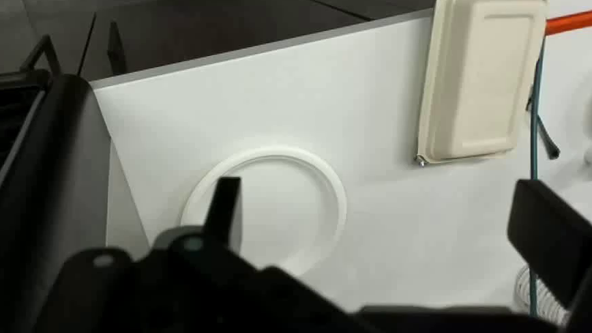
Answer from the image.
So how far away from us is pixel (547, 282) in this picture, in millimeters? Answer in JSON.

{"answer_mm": 142}

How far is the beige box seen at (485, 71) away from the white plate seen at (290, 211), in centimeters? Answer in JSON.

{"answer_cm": 27.4}

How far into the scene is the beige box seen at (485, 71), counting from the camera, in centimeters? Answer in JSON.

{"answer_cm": 52.3}

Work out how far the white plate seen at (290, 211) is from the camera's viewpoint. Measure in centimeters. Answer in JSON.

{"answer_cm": 62.4}

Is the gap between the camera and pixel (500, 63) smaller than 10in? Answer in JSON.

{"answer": false}

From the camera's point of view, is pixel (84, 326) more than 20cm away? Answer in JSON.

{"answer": false}

